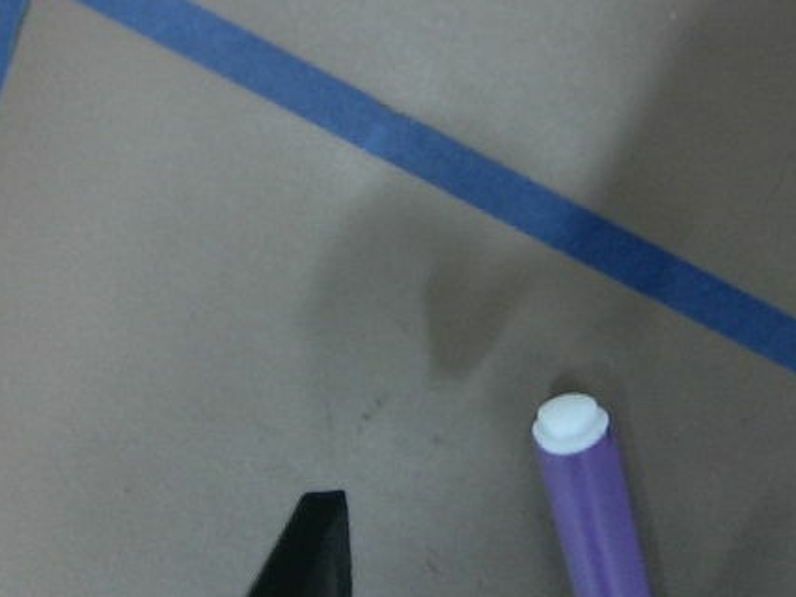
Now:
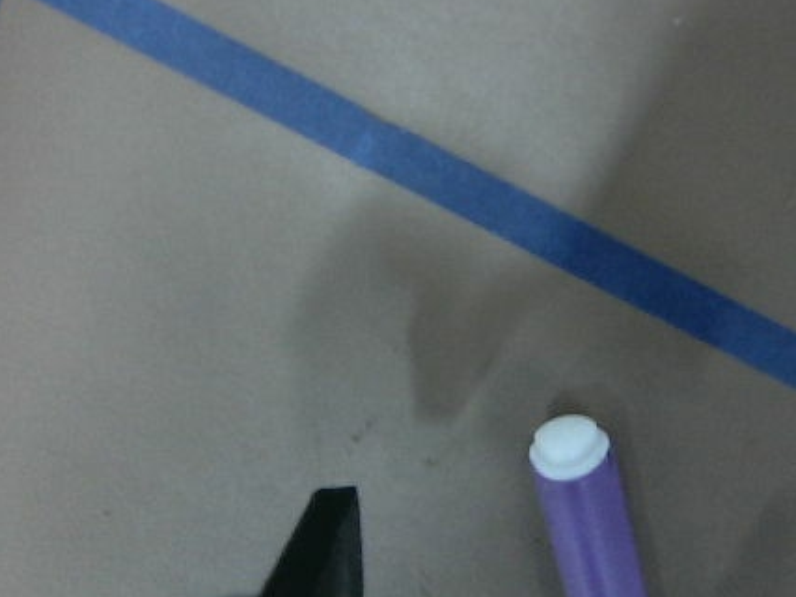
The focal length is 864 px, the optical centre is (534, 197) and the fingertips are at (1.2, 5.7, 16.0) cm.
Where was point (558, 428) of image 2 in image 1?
[560, 405]
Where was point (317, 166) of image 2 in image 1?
[332, 155]
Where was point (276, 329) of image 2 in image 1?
[291, 311]
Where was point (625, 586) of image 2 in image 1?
[624, 557]
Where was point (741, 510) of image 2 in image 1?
[735, 484]
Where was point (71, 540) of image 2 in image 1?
[93, 516]
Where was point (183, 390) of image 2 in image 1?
[202, 371]
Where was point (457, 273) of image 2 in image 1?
[464, 257]
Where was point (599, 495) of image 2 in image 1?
[599, 470]
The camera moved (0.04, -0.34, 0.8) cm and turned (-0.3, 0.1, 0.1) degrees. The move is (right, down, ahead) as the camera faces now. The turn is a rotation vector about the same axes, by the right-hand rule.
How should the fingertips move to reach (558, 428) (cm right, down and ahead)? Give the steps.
In image 1: (560, 405)
Lens distortion: small
Without the rotation = (560, 405) rotated by (0.3, -0.1, -0.1) degrees = (559, 400)
Disparity in y = 400 - 428 = -28 px
Pixels from centre = 400 - 197 = 203 px
Depth = (focal length * move down - pixels from centre * move ahead) / disparity = (864 * (-0.34) - 203 * 0.8) / (-28) = (-293.76 - 162.4) / (-28) = -456.16 / (-28) = 16.3 cm
Right of the camera = (x - centre x) * depth / focal length = (558 - 534) * 16.3 / 864 = 0.5 cm
Down from the camera = (y - centre y) * depth / focal length = (428 - 197) * 16.3 / 864 = 4.4 cm
Offset = (right, down, depth) - fingertips = (0.5, 4.4, 16.3) - (1.2, 5.7, 16.0) = (-0.7, -1.3, 0.3) cm
Between the fingers? maybe
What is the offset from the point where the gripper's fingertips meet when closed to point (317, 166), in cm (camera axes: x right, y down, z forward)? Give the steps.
In image 1: (332, 155)
Lens distortion: small, but the shift is too small to rely on once the turn is undone
Depth by eye: about 15.7 cm
Right of the camera = (x - centre x) * depth / focal length = (317 - 534) * 15.7 / 864 = -3.9 cm
Down from the camera = (y - centre y) * depth / focal length = (166 - 197) * 15.7 / 864 = -0.6 cm
Offset = (right, down, depth) - fingertips = (-3.9, -0.6, 15.7) - (1.2, 5.7, 16.0) = (-5.1, -6.3, -0.3) cm
Between the fingers? no
